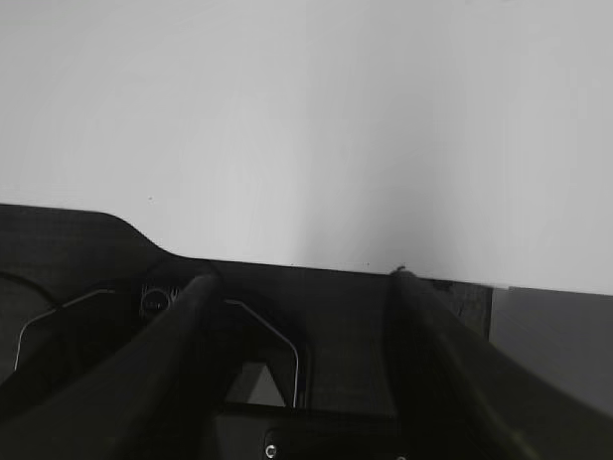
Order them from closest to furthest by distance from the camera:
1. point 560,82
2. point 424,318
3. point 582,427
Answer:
1. point 582,427
2. point 424,318
3. point 560,82

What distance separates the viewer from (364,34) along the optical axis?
0.986ft

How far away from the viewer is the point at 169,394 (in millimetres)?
80

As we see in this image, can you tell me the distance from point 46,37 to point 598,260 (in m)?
0.373

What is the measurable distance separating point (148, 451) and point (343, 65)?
272mm

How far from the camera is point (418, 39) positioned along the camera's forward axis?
29.9 cm

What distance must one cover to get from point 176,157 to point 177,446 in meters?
0.247

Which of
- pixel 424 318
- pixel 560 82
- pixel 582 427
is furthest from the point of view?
pixel 560 82

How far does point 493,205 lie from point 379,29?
0.130 m

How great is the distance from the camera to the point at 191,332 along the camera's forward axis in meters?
0.092

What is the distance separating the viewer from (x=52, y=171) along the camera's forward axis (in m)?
0.315

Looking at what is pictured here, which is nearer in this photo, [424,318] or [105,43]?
[424,318]

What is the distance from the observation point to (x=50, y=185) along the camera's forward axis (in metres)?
0.316

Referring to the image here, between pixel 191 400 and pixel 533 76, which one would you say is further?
pixel 533 76

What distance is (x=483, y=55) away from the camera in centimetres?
29.7

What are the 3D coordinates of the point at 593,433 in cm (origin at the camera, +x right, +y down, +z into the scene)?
(3.5, 2.5, 6.1)

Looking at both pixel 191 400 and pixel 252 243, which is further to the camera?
pixel 252 243

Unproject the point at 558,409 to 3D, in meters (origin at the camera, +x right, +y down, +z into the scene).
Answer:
(0.034, 0.024, 0.068)

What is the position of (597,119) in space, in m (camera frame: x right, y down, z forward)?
(0.176, -0.067, 0.294)

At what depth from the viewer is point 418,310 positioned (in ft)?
0.320

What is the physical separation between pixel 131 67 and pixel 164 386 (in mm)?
281

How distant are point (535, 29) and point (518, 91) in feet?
0.128

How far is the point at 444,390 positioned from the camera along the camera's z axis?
0.079 m
